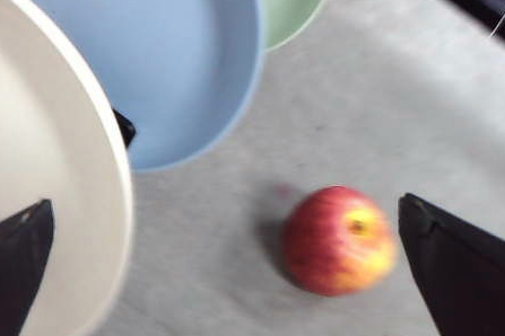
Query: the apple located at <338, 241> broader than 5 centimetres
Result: Yes
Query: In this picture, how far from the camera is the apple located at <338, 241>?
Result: 34.5 centimetres
